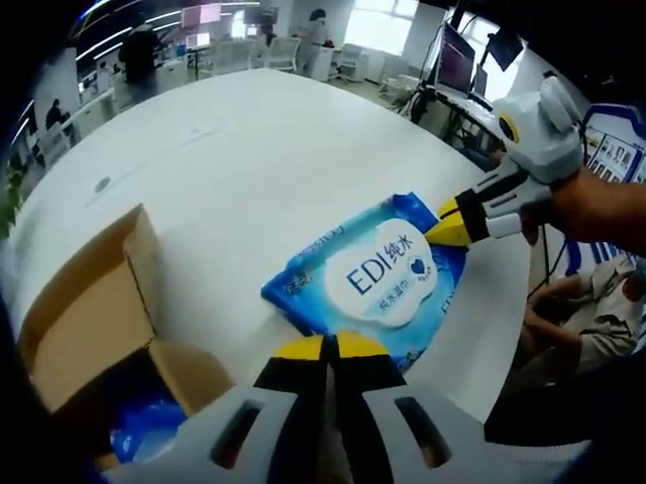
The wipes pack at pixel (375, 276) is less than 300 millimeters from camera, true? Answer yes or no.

Yes

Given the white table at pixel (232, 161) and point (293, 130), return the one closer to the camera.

The white table at pixel (232, 161)

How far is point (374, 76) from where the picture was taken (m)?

Approx. 3.433 meters

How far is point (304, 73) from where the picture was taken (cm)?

Approx. 265.2 centimeters

